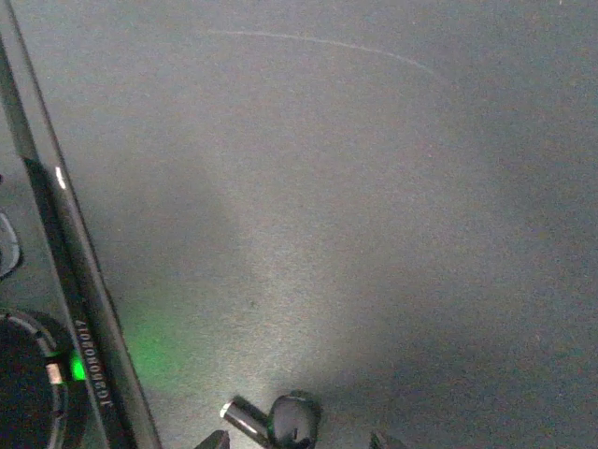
Compare point (321, 39) with point (269, 400): which one is closer to the camera?
Point (269, 400)
distance from point (269, 400) to point (321, 39)?
Approx. 132 millimeters
i need the depth for point (401, 341)
Approx. 124 millimeters
What's the distance from my viewpoint to point (335, 310)?
Approx. 131 millimeters
How much distance separates the camera from point (417, 76)?
Approx. 142 millimeters
Estimate the true distance between point (335, 310) and point (401, 341).
Approx. 22 millimeters
what depth is point (68, 313) at
Approx. 144 millimeters
